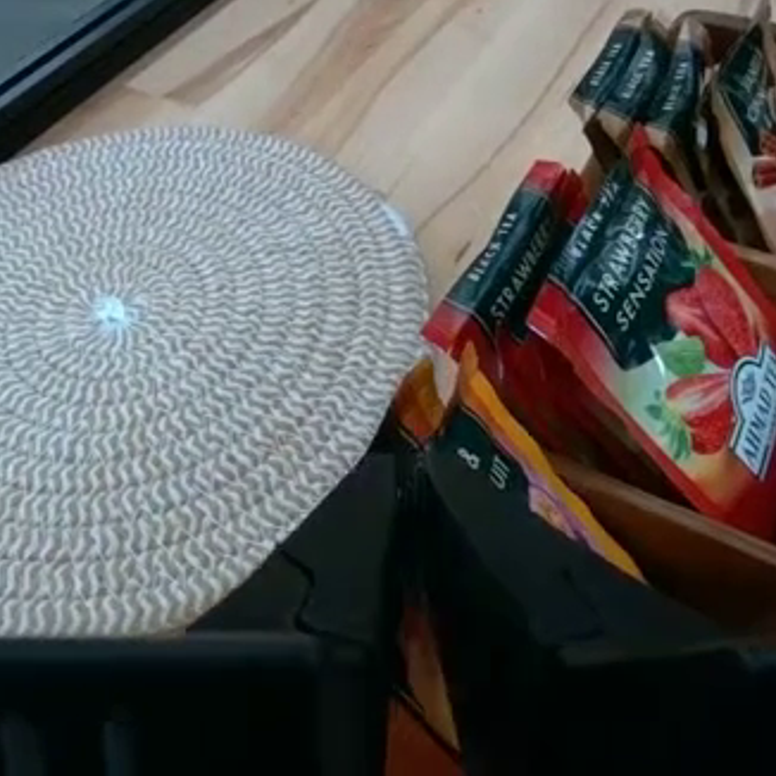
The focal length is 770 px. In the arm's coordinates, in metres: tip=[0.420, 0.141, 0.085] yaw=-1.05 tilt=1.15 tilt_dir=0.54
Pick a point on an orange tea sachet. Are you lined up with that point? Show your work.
Orange tea sachet: pixel (532, 482)
Spot straight below the gripper: (403, 704)
Offset right in the image: about 0.021 m
Offset up in the image: about 0.014 m
Image right, in the arm's axes = (cos(yaw), sin(yaw)) = (cos(-1.05), sin(-1.05)) = (0.498, -0.867)
Image up, in the arm's axes = (-sin(yaw), cos(yaw)) = (0.867, 0.498)
Move = offset right * image right + offset up * image up = 0.021 * (0.498, -0.867) + 0.014 * (0.867, 0.498) = (0.023, -0.011) m
Target = tip + move = (0.420, 0.141) + (0.023, -0.011) = (0.443, 0.130) m
Length of the move = sqrt(0.023^2 + (-0.011)^2) = 0.025 m
Lined up (within 0.02 m)? 0.025 >= 0.02, so no
